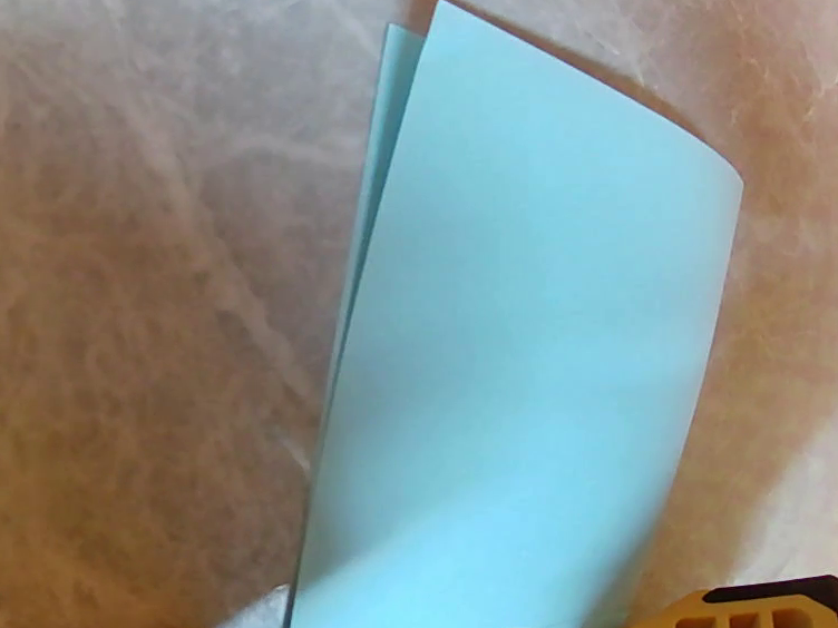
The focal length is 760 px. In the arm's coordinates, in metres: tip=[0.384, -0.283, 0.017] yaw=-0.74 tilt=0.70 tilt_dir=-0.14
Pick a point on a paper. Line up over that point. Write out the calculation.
Paper: pixel (542, 241)
Spot straight below the gripper: (266, 606)
Error right in the image: about 0.052 m
Error up in the image: about 0.049 m
Image right, in the arm's axes = (cos(yaw), sin(yaw)) = (cos(-0.74), sin(-0.74)) = (0.738, -0.674)
Image up, in the arm's axes = (-sin(yaw), cos(yaw)) = (0.674, 0.738)
Move = error right * image right + error up * image up = 0.052 * (0.738, -0.674) + 0.049 * (0.674, 0.738) = (0.071, 0.001) m
Target = tip + move = (0.384, -0.283) + (0.071, 0.001) = (0.455, -0.282) m
Distance to move = sqrt(0.071^2 + 0.001^2) = 0.071 m
Already lined up (within 0.02 m)? 0.071 >= 0.02, so no
